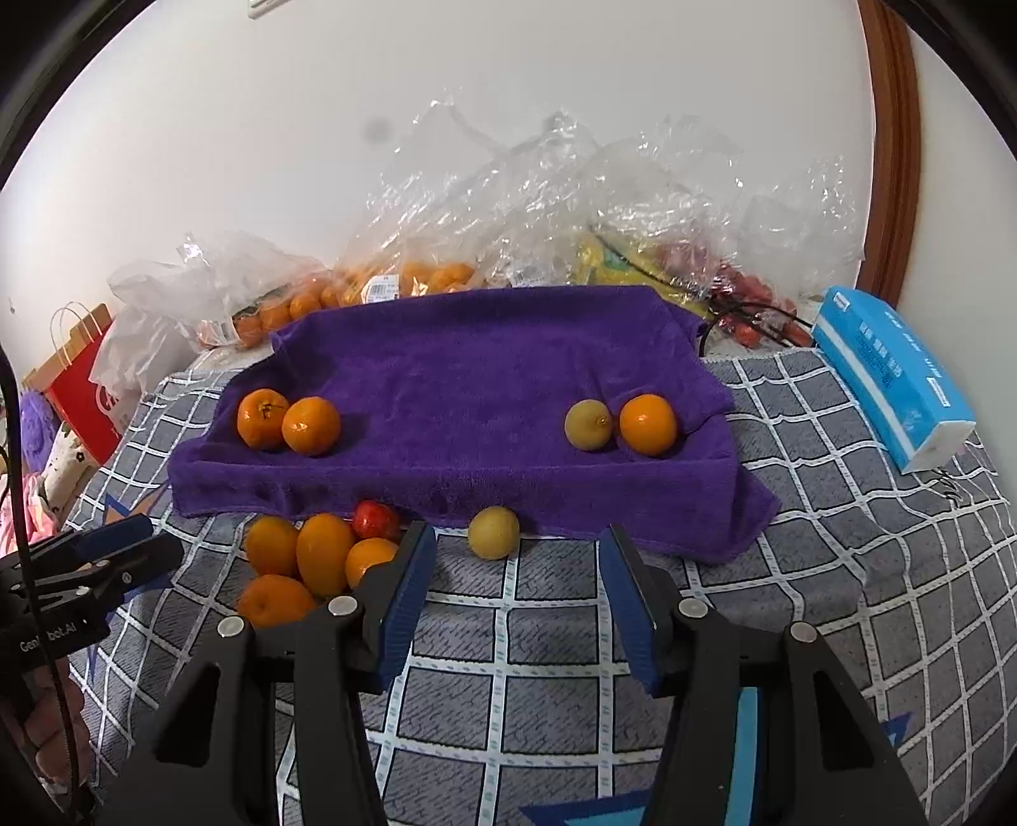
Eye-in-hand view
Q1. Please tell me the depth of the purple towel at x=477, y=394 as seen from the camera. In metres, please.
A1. 0.270

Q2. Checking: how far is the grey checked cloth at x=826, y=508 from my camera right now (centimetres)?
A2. 17.1

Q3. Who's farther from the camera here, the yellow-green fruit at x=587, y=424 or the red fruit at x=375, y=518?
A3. yellow-green fruit

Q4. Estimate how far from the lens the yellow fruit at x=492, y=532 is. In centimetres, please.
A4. 17.3

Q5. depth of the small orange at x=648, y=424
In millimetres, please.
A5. 199

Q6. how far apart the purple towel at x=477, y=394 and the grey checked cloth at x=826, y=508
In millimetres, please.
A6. 239

